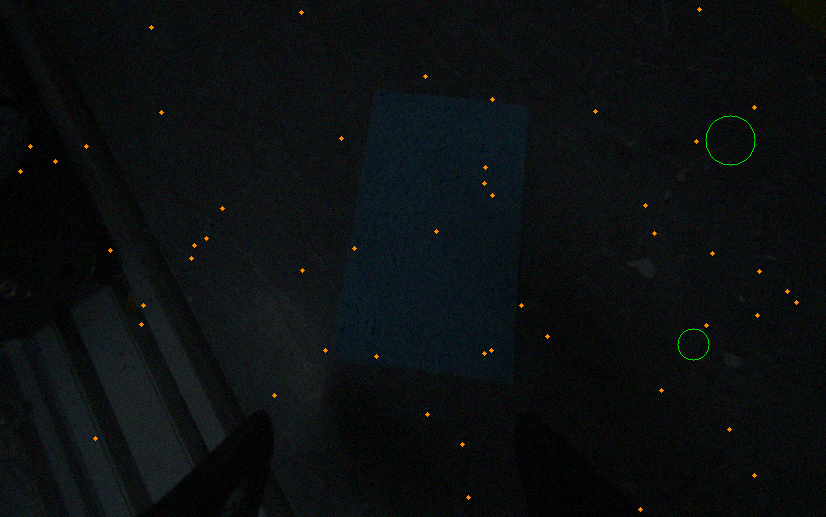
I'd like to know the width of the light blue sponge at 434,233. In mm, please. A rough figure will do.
Approx. 76mm
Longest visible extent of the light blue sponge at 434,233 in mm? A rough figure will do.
Approx. 122mm
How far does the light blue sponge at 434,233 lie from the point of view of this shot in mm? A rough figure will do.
Approx. 131mm
